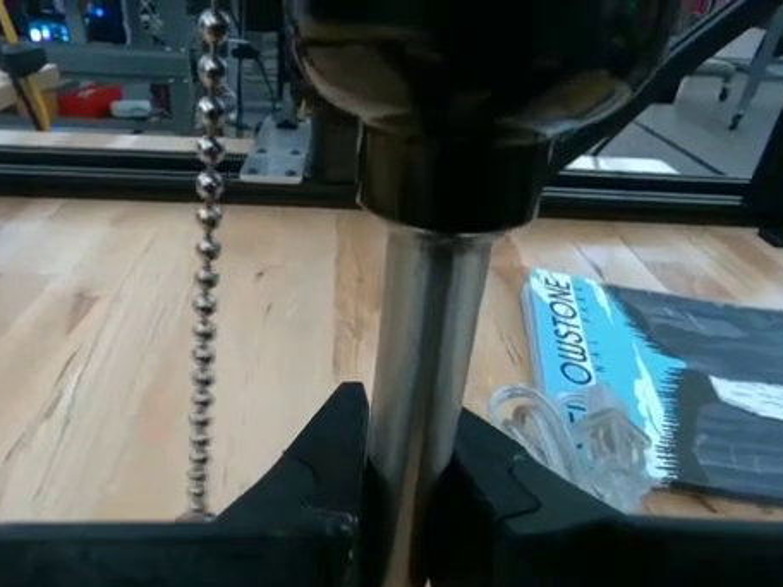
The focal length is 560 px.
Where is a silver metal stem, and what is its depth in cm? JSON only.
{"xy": [437, 265], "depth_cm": 6.2}
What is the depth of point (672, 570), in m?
0.036
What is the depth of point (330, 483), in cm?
6.5
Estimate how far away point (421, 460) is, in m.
0.072
